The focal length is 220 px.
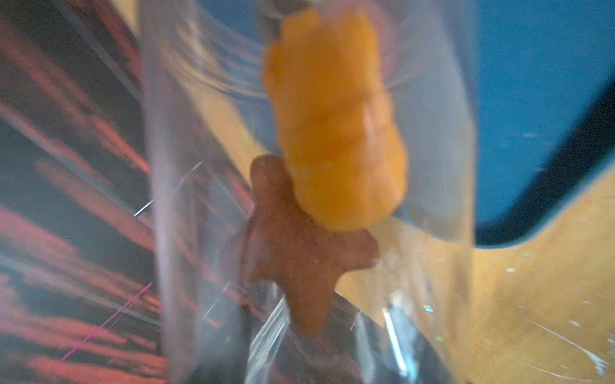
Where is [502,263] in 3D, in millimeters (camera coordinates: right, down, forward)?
(118, 41, 136)

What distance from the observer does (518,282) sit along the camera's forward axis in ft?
0.453

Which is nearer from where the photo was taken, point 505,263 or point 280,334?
point 280,334

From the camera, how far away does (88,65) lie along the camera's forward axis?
252 mm

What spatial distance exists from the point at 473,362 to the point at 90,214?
1.743 ft

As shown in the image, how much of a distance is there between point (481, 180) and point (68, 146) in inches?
15.98

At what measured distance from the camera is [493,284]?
15.4 cm

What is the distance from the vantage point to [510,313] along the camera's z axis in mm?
164

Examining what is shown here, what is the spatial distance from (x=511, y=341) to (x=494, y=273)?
0.327ft

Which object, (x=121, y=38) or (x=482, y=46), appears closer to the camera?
(x=482, y=46)

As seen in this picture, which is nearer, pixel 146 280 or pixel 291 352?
pixel 291 352

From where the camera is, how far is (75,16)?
23.7 centimetres

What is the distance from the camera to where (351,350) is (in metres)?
0.068

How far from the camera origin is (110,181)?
29.0 cm

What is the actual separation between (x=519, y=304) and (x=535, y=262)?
5.2 cm

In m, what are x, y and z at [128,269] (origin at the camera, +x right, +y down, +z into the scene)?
(-0.288, 0.108, 0.331)

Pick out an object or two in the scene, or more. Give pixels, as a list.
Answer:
- clear jar (433, 149)

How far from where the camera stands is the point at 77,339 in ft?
1.009
